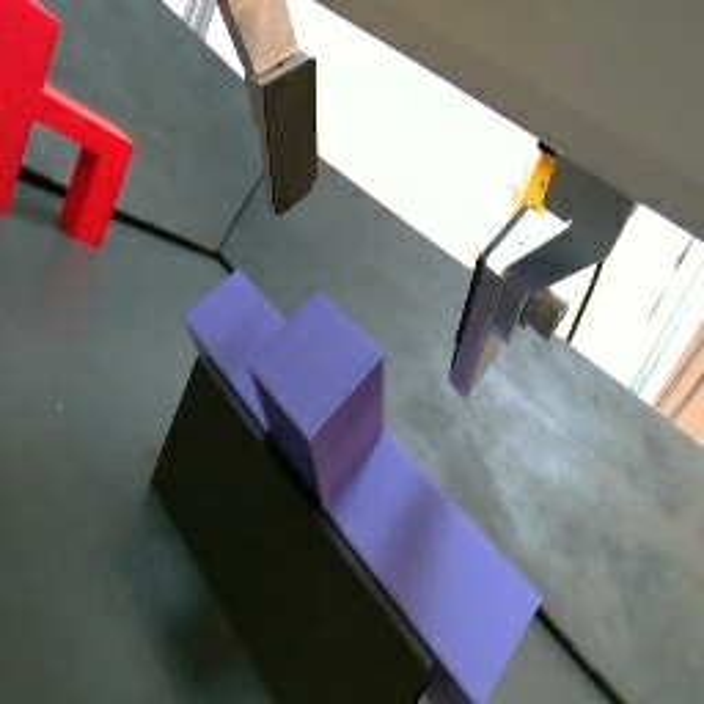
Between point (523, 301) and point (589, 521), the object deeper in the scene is point (589, 521).
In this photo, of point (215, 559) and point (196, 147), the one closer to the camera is point (215, 559).
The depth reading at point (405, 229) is 20 in.
